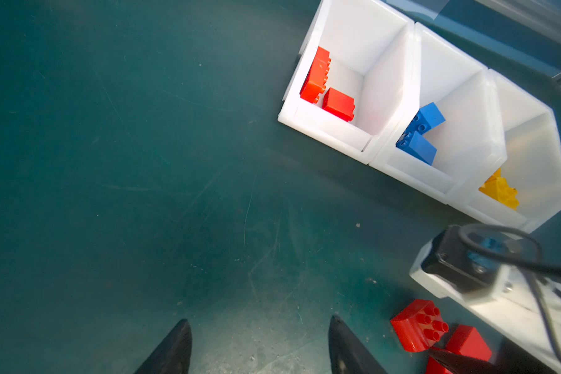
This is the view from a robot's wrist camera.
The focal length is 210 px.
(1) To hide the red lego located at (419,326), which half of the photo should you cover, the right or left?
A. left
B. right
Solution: B
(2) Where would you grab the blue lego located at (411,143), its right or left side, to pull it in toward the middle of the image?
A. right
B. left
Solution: B
